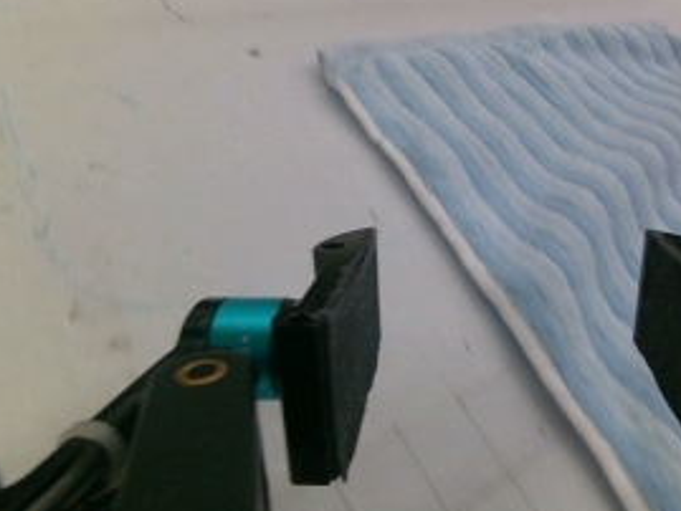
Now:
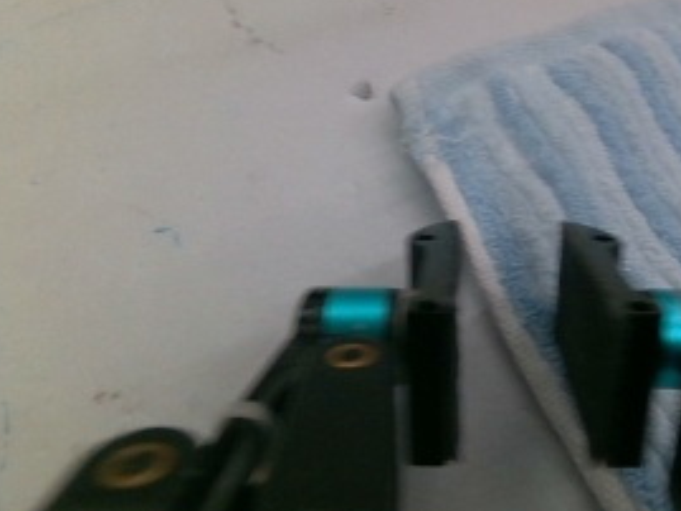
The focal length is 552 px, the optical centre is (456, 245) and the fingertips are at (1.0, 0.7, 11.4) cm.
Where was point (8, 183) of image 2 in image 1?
[13, 66]
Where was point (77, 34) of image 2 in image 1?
out of view
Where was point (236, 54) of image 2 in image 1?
[167, 22]
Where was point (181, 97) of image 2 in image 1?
[130, 39]
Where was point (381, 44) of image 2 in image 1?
[265, 32]
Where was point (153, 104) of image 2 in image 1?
[111, 40]
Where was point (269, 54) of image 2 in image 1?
[190, 26]
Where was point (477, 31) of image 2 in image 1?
[327, 34]
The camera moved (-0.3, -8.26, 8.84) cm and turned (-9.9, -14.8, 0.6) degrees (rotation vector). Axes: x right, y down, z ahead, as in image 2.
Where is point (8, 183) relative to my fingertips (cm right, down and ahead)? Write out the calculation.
In image 1: (13, 66)
Lens distortion: small
Without the rotation = (13, 66) rotated by (9.9, 14.8, -0.6) degrees = (189, -6)
Parallax in y = -6 - 183 = -189 px
Pixels from centre = -6 - 245 = -251 px
Depth = (focal length * move down - pixels from centre * move ahead) / parallax = (552 * (-8.26) - (-251) * 8.84) / (-189) = (-4559.52 - (-2218.84)) / (-189) = -2340.68 / (-189) = 12.4 cm
Right of the camera = (x - centre x) * depth / focal length = (8 - 456) * 12.4 / 552 = -10.1 cm
Down from the camera = (y - centre y) * depth / focal length = (183 - 245) * 12.4 / 552 = -1.4 cm
From the fingertips = (right, down, depth) - fingertips = (-10.1, -1.4, 12.4) - (1.0, 0.7, 11.4) = (-11.1, -2.1, 1.0) cm
Between the fingers? no
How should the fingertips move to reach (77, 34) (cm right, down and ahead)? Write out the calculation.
In image 1: out of view, so can't triangulate
Estimated depth: about 14.8 cm
Right of the camera: about -10.3 cm
Down from the camera: about -5.8 cm
From the fingertips = (right, down, depth) - fingertips = (-10.3, -5.8, 14.8) - (1.0, 0.7, 11.4) = (-11.3, -6.5, 3.4) cm
Between the fingers? no
